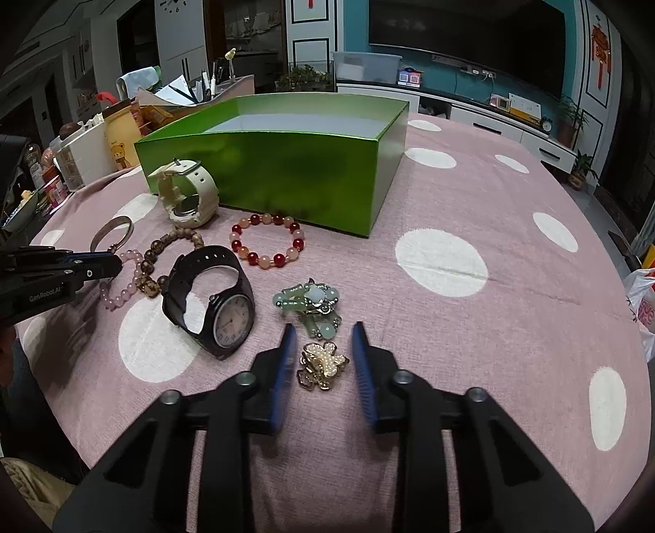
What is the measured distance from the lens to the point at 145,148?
0.662 ft

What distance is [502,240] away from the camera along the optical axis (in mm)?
182

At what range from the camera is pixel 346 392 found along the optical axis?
0.109 m

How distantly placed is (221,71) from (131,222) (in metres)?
0.500

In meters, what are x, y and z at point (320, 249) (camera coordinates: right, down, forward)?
(-0.003, -0.011, 0.177)

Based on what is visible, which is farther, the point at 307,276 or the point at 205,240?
the point at 205,240

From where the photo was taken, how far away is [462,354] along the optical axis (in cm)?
11.8

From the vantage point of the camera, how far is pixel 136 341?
0.406 ft

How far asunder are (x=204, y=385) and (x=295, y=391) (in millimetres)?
48

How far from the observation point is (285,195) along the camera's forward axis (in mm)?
183

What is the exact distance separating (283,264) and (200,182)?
0.095m

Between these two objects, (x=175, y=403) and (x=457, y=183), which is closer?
(x=175, y=403)

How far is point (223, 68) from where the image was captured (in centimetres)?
45.2

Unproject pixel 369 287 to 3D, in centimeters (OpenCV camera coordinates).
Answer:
(2.8, 1.3, 15.3)

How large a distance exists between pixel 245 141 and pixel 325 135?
0.063 m

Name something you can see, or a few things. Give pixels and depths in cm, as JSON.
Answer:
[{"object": "black watch", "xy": [217, 299], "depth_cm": 10.8}, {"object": "green jade brooch", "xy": [313, 304], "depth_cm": 13.0}, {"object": "gold brooch", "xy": [324, 365], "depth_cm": 10.7}]

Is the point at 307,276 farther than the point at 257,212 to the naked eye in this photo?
No

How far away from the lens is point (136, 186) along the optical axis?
28.4 centimetres
